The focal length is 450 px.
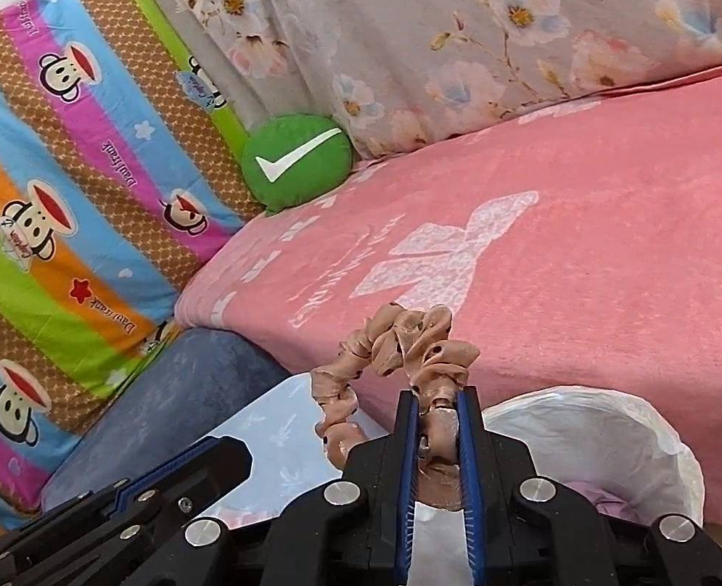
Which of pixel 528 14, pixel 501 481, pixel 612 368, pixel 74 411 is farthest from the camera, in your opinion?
pixel 74 411

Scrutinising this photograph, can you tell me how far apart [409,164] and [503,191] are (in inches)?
18.05

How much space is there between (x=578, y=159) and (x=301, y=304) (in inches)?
19.47

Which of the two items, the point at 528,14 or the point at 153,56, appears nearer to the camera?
the point at 528,14

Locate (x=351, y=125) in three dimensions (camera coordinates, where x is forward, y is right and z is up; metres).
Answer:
(1.252, -0.039, 0.485)

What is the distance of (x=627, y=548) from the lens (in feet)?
0.20

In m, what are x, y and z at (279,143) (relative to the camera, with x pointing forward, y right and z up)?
(1.334, -0.263, 0.461)

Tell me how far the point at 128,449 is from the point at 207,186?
798 millimetres

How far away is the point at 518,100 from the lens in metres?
0.90

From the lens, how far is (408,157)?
3.849 feet

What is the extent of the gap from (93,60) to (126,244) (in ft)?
1.84

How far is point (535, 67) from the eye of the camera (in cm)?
80.6

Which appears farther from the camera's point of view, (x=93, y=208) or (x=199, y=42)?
(x=199, y=42)

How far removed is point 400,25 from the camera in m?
0.91

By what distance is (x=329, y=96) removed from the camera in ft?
4.14

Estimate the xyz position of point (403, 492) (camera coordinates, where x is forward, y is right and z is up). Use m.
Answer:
(0.082, 0.007, -0.039)

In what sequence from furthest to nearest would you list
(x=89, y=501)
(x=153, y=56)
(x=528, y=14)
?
(x=153, y=56) > (x=528, y=14) > (x=89, y=501)

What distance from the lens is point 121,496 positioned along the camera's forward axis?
0.14 metres

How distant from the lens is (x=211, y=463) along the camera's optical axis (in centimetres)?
14.9

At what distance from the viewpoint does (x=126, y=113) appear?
1.10m

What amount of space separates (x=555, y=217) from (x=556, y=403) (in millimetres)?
267

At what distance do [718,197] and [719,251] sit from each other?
9.4cm

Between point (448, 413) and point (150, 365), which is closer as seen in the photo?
point (448, 413)
